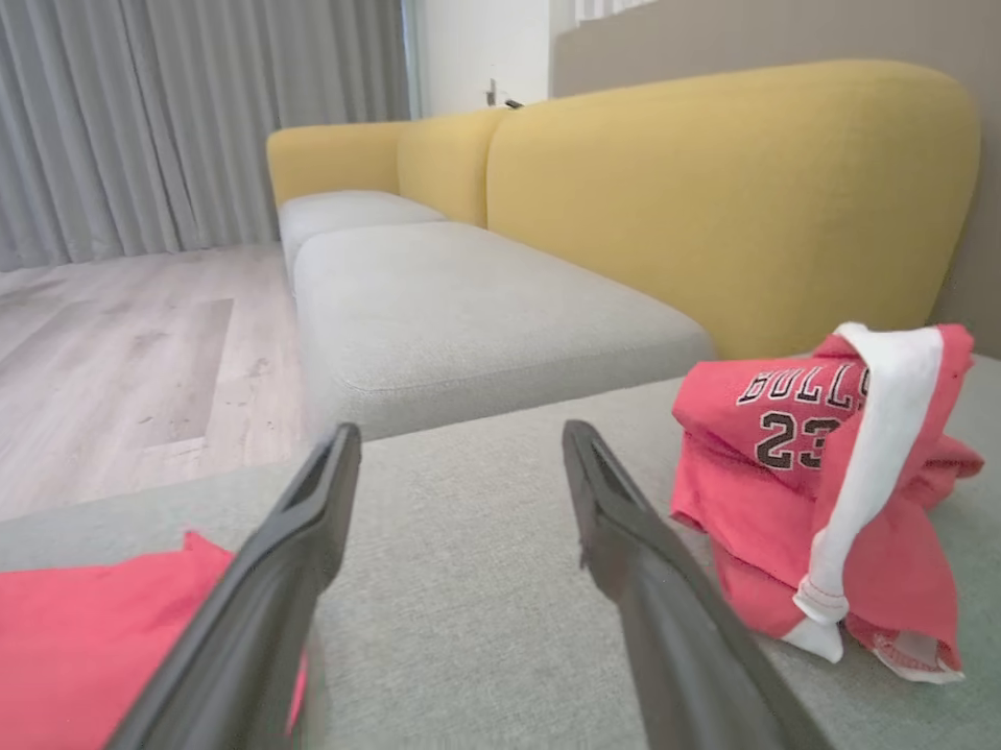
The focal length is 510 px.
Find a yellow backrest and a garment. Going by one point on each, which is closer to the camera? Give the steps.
Yellow backrest: at (757, 193), depth ≈ 68.9 cm
Garment: at (840, 565), depth ≈ 19.0 cm
Comparison: 19.0 < 68.9
Closer: garment
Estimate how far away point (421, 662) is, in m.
0.226
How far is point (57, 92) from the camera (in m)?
2.697
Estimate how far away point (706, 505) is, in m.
0.254
